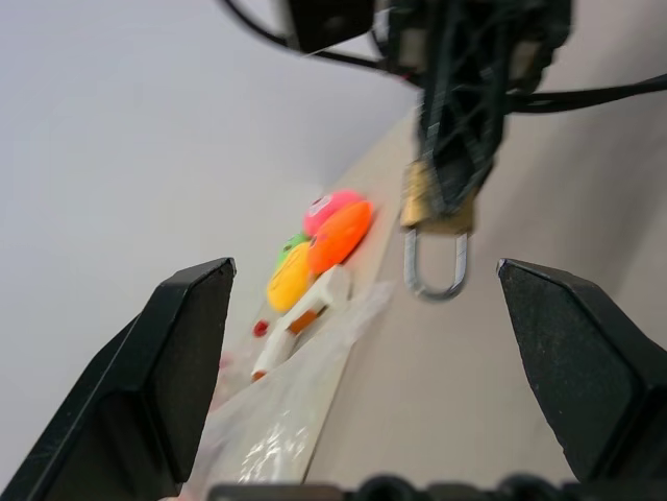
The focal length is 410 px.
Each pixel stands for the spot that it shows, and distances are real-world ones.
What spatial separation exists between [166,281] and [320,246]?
1.334 feet

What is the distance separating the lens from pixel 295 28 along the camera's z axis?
0.160m

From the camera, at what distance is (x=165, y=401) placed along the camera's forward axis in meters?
0.063

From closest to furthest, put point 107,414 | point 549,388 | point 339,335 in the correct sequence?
point 107,414 → point 549,388 → point 339,335

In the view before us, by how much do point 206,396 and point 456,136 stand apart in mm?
92

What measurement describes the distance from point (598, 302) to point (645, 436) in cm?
2.2

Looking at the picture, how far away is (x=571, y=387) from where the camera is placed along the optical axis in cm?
7.4

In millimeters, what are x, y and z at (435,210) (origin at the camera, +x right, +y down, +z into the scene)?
(28, -12, 114)

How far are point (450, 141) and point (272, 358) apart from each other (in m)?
0.366

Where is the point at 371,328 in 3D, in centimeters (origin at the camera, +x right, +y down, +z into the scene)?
(3.0, 6.2, 33.3)

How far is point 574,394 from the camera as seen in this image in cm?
7.3

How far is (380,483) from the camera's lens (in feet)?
0.173

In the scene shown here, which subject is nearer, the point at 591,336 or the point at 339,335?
the point at 591,336

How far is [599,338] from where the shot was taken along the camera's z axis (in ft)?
0.220

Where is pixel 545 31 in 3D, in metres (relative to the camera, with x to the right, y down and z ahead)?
(0.065, -0.068, 0.125)

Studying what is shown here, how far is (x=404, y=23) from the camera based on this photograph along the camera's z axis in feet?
0.435

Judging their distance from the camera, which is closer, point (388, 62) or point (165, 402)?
point (165, 402)

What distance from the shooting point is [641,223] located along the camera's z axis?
0.566ft

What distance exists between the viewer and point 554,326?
0.080 metres

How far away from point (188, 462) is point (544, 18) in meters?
0.148

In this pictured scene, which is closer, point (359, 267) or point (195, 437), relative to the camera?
point (195, 437)

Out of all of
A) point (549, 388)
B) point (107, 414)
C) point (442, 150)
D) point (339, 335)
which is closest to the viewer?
point (107, 414)

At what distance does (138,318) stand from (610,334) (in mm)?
77
